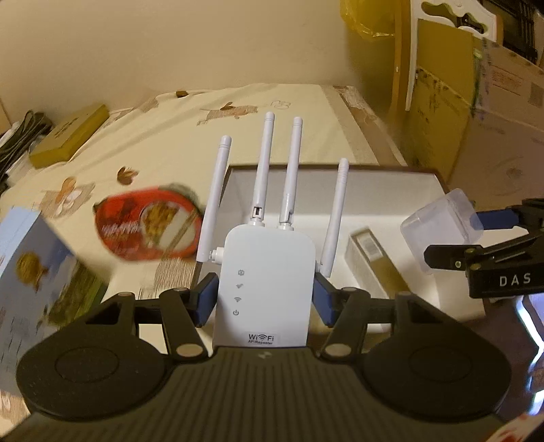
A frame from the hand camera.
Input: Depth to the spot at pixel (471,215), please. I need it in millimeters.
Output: Maybe 179 millimetres.
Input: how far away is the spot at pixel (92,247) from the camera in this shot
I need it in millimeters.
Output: That's 457 millimetres.
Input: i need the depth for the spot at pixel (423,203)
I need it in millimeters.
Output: I'd say 383 millimetres.
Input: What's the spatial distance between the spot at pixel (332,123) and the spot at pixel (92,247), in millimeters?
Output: Estimated: 690 millimetres.
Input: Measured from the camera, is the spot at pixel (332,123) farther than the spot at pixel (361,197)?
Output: yes
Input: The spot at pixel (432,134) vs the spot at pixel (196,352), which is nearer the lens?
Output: The spot at pixel (196,352) sits closer.
